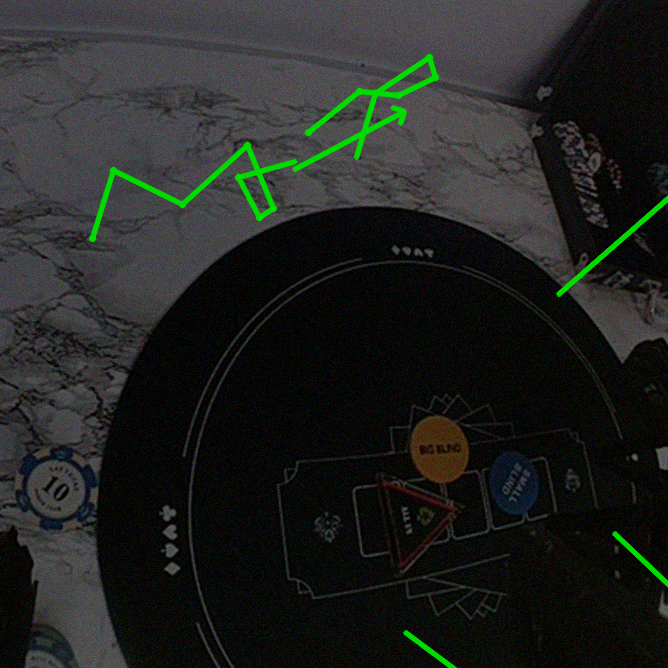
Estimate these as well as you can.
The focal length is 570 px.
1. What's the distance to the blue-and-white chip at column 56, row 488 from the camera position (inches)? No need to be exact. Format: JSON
{"value_in": 10}
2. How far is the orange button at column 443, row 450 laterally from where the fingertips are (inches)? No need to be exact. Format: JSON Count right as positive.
{"right_in": 5}
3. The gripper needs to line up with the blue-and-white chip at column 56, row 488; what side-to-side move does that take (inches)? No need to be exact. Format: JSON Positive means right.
{"right_in": -4}
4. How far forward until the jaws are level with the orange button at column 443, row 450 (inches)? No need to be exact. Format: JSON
{"value_in": 9}
